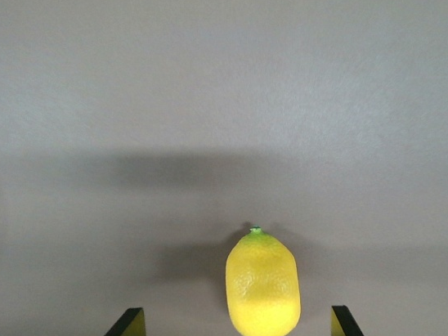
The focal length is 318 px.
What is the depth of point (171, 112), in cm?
25.3
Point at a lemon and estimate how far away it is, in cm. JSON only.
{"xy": [263, 284], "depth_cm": 21.7}
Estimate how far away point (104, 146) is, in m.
0.258
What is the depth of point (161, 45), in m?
0.244
